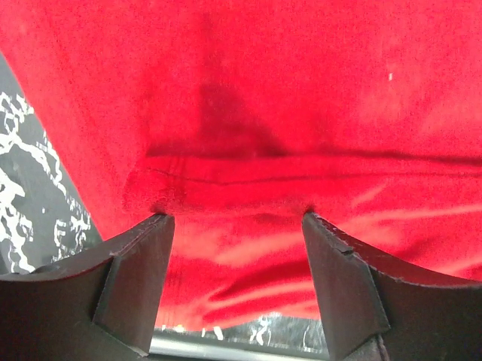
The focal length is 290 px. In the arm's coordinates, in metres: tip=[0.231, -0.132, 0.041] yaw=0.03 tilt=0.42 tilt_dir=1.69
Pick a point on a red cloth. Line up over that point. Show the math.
Red cloth: at (231, 116)
Where the gripper would land: (239, 210)
Error right in the picture ~ -0.006 m
Error up in the picture ~ 0.047 m
Picture right, in the arm's axes = (cos(yaw), sin(yaw)) = (cos(0.03), sin(0.03)) = (1.000, 0.030)
Picture up, in the arm's axes = (-sin(yaw), cos(yaw)) = (-0.030, 1.000)
Move = error right * picture right + error up * picture up = -0.006 * (1.000, 0.030) + 0.047 * (-0.030, 1.000) = (-0.007, 0.047) m
Target = tip + move = (0.231, -0.132) + (-0.007, 0.047) = (0.224, -0.085) m
Length of the move = sqrt((-0.007)**2 + 0.047**2) = 0.048 m
Lined up before the move (within 0.02 m)? 0.048 >= 0.02, so no
